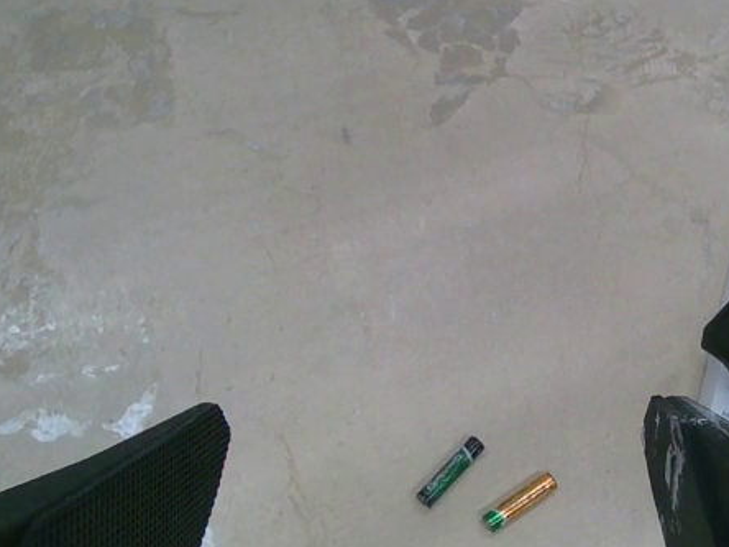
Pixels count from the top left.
Question: Need depth of the spot at (329, 239) from the camera.
Answer: The range from the camera to the spot at (329, 239) is 40.4 cm.

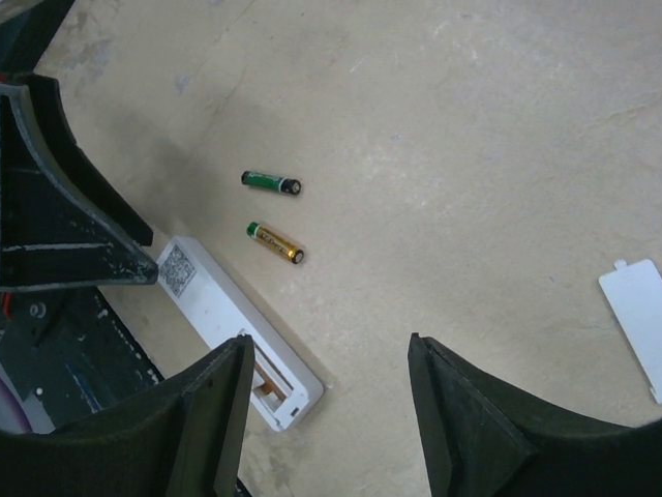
Question: Need depth of the spot at (399, 144) from the camera.
Answer: The range from the camera to the spot at (399, 144) is 26.5 cm.

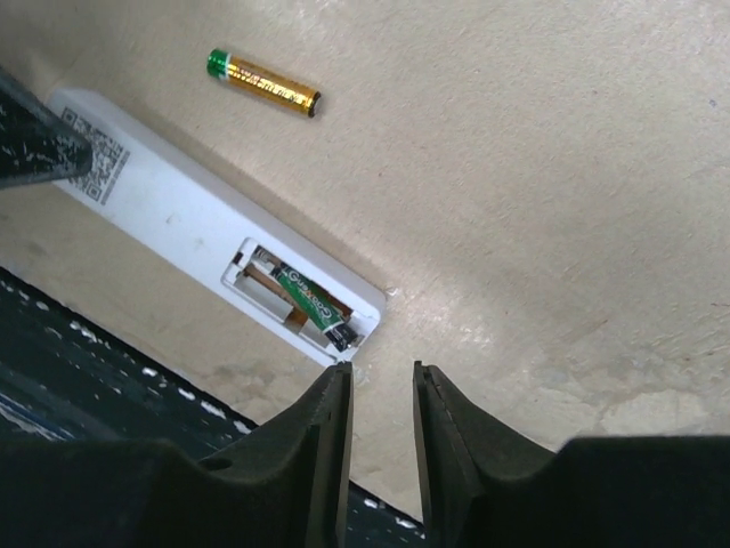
Question: Need depth of the spot at (0, 201) from the camera.
Answer: The range from the camera to the spot at (0, 201) is 22.7 cm.

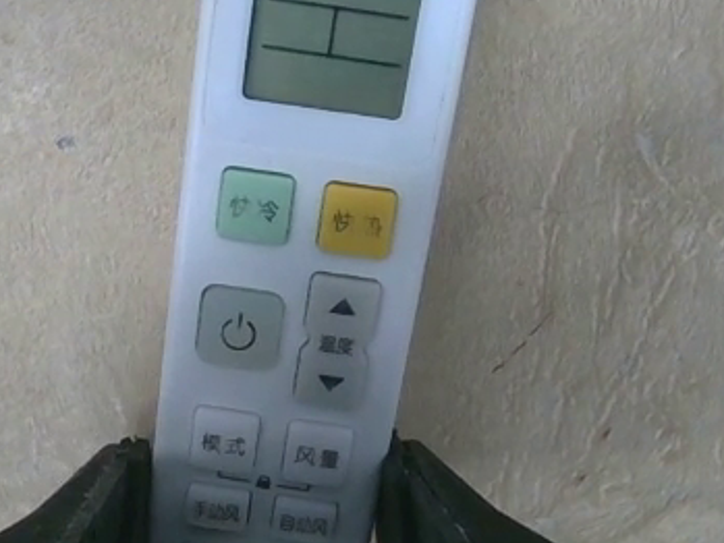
Question: Need depth of the spot at (567, 23) from the camera.
Answer: The range from the camera to the spot at (567, 23) is 13.8 cm.

